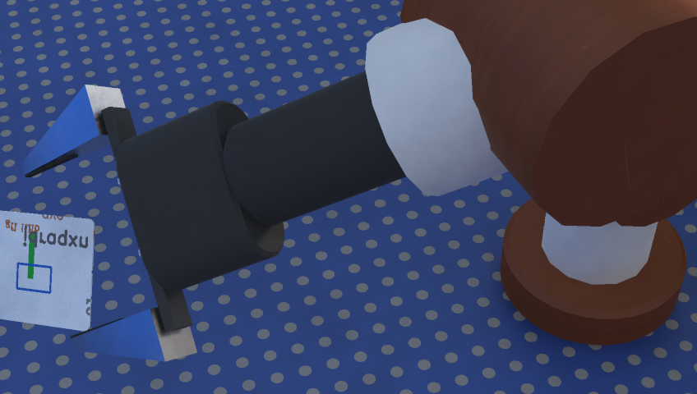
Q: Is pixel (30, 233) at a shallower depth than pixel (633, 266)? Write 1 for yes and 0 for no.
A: 1
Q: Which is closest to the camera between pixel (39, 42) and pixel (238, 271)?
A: The nearer one is pixel (238, 271).
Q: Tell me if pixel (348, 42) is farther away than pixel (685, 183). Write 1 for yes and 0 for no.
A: 1
